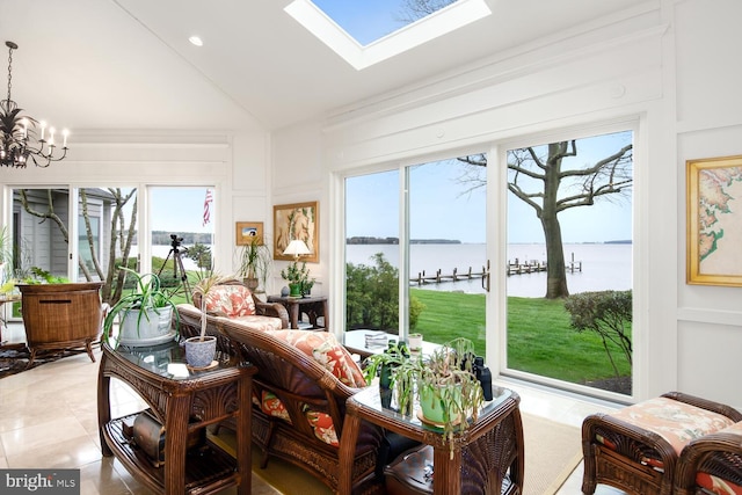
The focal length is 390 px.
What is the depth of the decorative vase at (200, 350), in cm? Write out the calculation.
Edge pixels: (183, 346), (216, 346)
Physical span ≈ 15.0 cm
Span in the image = 216 - 183 = 33 px
Depth = focal length * physical span / span in the image = 390 * 15.0 / 33 = 177.3 cm
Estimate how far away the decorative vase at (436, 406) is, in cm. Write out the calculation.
Edge pixels: (419, 389), (459, 423)
Physical span ≈ 18.4 cm
Span in the image = sqrt((459 - 419)^2 + (423 - 389)^2) = 52 px
Depth = focal length * physical span / span in the image = 390 * 18.4 / 52 = 138.0 cm
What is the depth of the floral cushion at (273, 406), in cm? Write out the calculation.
Edge pixels: (262, 390), (291, 422)
Physical span ≈ 23.0 cm
Span in the image = sqrt((291 - 262)^2 + (422 - 390)^2) = 43 px
Depth = focal length * physical span / span in the image = 390 * 23.0 / 43 = 208.6 cm
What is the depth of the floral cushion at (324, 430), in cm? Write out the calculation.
Edge pixels: (316, 411), (332, 445)
Physical span ≈ 17.8 cm
Span in the image = sqrt((332 - 316)^2 + (445 - 411)^2) = 38 px
Depth = focal length * physical span / span in the image = 390 * 17.8 / 38 = 182.7 cm
